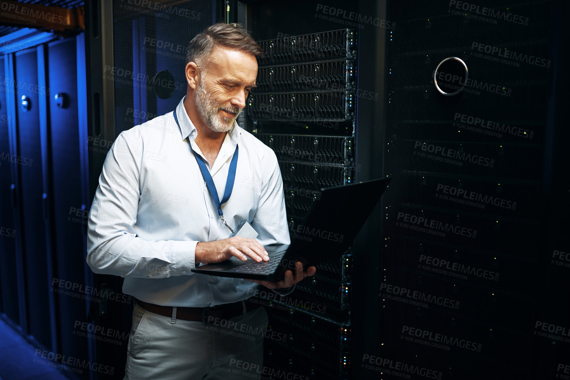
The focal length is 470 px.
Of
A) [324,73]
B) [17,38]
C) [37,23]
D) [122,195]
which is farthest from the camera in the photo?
[17,38]

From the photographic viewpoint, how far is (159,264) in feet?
5.05

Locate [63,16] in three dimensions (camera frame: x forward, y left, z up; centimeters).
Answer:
(257, 122, 95)

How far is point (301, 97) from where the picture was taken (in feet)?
7.10

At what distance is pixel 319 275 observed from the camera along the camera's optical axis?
2094mm

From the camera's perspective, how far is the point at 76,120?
8.99 ft

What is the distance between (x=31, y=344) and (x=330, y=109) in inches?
124

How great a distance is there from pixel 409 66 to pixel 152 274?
1.22 meters

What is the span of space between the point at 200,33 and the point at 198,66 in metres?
0.39

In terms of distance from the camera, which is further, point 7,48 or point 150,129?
point 7,48

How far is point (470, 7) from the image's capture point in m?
1.64

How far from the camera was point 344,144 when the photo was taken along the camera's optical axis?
6.45 ft

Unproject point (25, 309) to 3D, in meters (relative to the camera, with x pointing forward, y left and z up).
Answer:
(3.69, 2.06, -0.95)

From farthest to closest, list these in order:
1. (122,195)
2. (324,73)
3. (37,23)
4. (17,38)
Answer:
(17,38) → (37,23) → (324,73) → (122,195)

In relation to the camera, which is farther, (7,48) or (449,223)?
(7,48)

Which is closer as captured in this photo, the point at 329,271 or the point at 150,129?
the point at 150,129

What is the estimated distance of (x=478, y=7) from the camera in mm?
1616

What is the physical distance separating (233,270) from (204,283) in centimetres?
39

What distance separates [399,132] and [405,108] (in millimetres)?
94

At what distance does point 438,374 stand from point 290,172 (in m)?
1.07

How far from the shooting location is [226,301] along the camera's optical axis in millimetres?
1735

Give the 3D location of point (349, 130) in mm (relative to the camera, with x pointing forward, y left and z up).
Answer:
(2027, -279, 259)

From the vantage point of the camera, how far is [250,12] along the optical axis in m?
2.38
